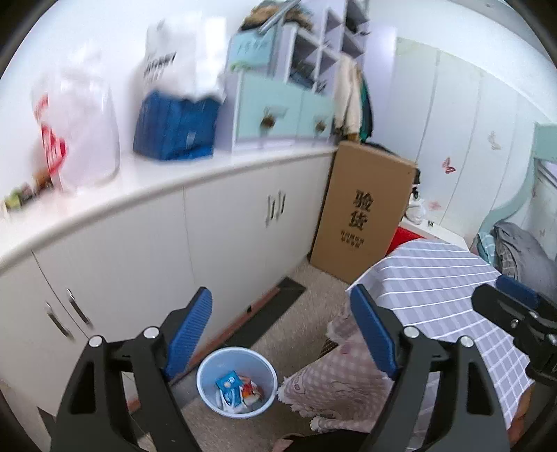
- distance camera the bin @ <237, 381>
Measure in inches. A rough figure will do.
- ~26 in
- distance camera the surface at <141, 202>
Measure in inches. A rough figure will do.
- ~14 in
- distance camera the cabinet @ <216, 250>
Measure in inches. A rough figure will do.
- ~25 in
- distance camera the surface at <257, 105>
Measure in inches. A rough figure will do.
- ~25 in
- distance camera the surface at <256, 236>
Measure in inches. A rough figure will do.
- ~31 in
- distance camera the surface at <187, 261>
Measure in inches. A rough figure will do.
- ~22 in
